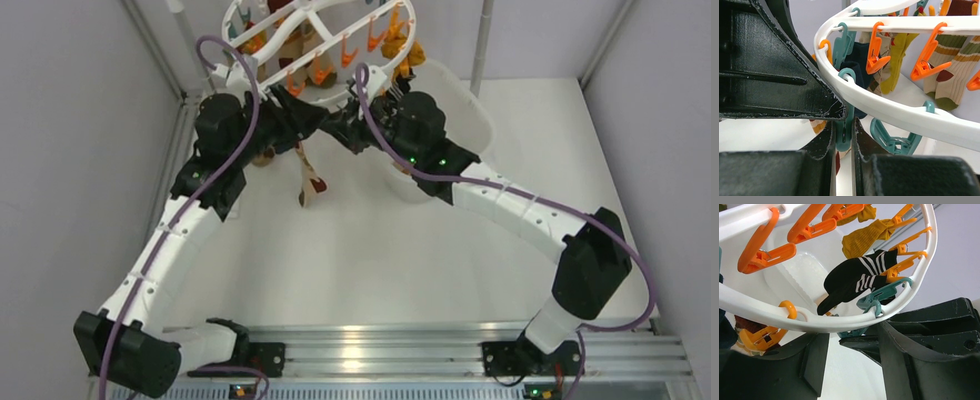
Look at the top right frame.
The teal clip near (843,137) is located 2 cm from the end effector's fingertips.
